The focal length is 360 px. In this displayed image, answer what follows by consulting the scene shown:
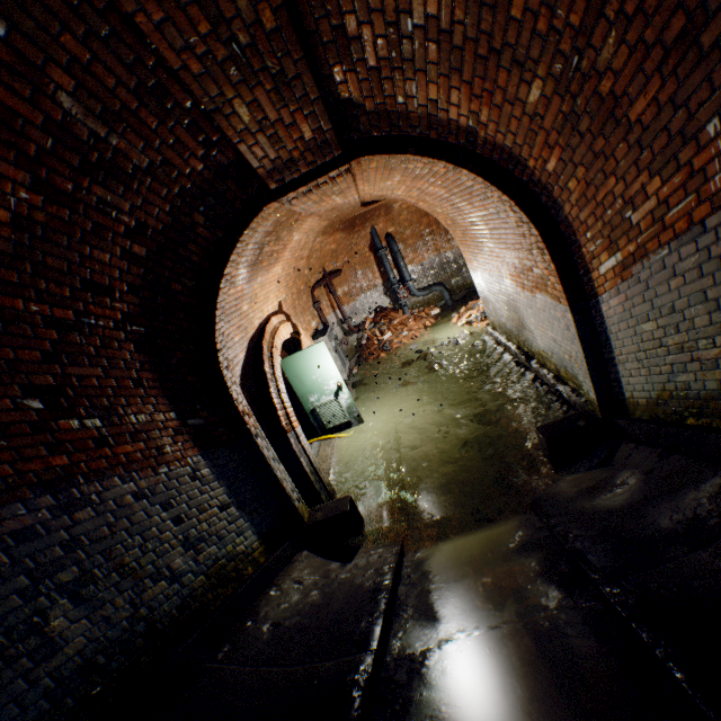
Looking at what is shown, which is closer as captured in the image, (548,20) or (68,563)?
(548,20)

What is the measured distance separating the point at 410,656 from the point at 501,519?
2250mm

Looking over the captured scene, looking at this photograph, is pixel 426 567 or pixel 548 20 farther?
pixel 426 567

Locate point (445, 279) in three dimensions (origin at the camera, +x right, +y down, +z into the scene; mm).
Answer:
(3255, -3083, 13797)

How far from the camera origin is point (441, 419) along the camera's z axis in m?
7.79

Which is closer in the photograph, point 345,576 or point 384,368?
point 345,576

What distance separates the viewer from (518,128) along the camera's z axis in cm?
306

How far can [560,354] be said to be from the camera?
554 centimetres

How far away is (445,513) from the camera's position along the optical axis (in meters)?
5.43

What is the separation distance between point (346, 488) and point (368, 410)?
299 centimetres

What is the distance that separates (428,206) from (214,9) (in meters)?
6.28

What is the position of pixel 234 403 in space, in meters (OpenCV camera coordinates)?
(-1.59, 0.55, 4.55)

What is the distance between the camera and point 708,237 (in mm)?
2281

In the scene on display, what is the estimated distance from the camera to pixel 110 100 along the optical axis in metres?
2.34

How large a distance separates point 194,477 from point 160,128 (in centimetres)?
311

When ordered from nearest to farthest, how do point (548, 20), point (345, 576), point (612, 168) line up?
point (548, 20), point (612, 168), point (345, 576)

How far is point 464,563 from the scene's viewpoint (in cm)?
372

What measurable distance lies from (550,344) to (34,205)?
6247mm

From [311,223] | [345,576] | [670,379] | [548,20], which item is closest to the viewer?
[548,20]

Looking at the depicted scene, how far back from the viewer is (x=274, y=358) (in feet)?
19.9

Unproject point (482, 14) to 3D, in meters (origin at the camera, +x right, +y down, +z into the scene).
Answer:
(0.78, -2.21, 2.30)

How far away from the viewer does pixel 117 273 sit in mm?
3066

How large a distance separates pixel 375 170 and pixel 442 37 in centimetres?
221
